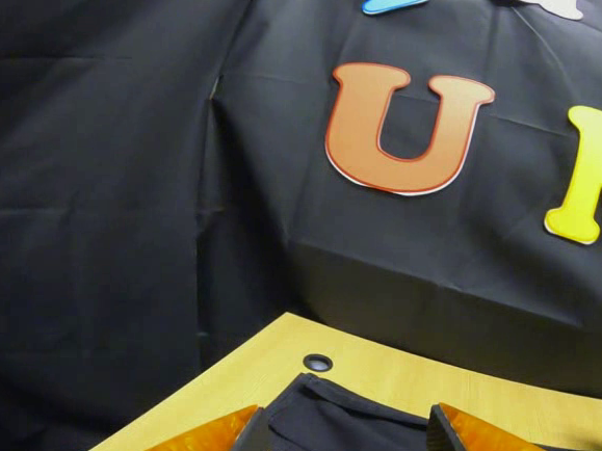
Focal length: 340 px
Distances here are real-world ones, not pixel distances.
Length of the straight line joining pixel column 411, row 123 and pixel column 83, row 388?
98.5 cm.
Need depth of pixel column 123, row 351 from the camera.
66.4 cm.
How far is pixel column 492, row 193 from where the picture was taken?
52.4 cm.
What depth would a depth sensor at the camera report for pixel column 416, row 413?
41.6 cm.
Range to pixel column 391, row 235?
60.3 cm.
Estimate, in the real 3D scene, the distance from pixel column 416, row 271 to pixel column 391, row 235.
9.1 cm.
